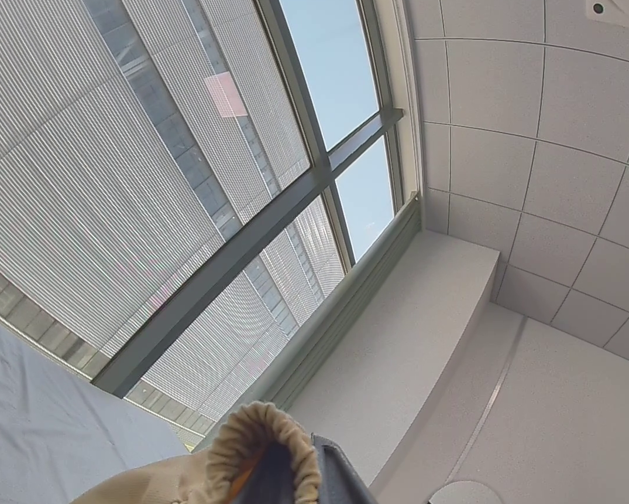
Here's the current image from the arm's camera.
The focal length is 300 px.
<question>If you measured straight from the spot at [474, 241] to the spot at [456, 140] with a ruler, what would you get? Tell me briefly.</question>
<answer>Measured in 3D, the distance from the spot at [474, 241] to the spot at [456, 140] is 0.97 metres.</answer>
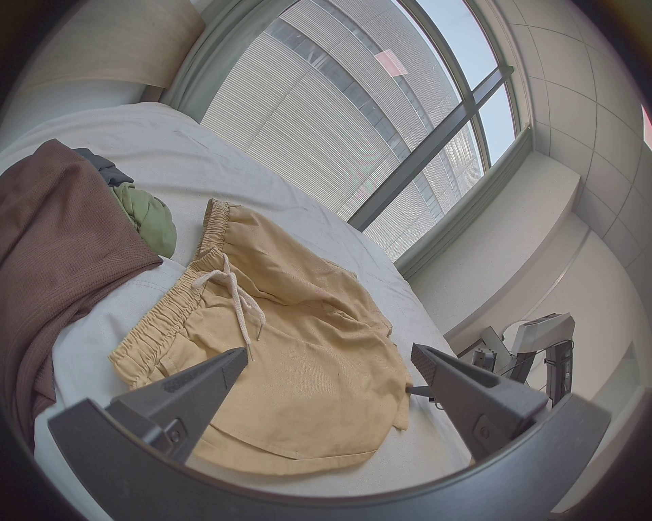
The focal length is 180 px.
<question>If you measured straight from the spot at [333, 172] to the spot at [382, 227] with a ruler, what would you get? Tell me briefly.</question>
<answer>Measured in 3D, the distance from the spot at [333, 172] to the spot at [382, 227] is 0.71 metres.</answer>
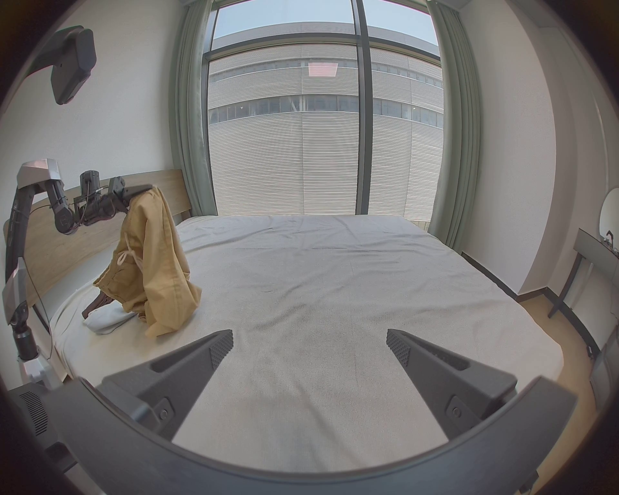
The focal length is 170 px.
<question>If you measured straight from the spot at [261, 173] to the spot at [273, 147] with a ruler, what would you get? Tell me briefly.</question>
<answer>Measured in 3D, the distance from the spot at [261, 173] to the spot at [273, 147] is 0.26 metres.</answer>
